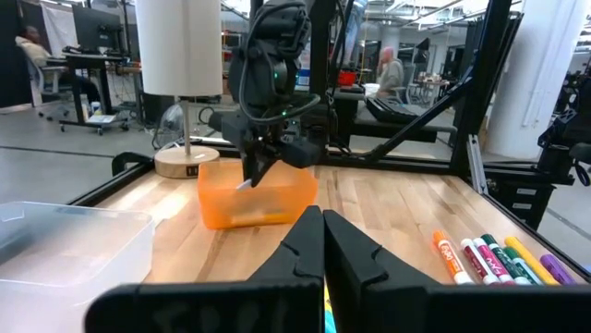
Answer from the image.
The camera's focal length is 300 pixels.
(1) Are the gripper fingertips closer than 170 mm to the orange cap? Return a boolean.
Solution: false
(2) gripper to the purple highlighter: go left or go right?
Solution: right
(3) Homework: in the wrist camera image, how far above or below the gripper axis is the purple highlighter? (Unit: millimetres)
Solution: 161 mm down
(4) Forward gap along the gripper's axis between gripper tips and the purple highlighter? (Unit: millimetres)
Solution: 192 mm
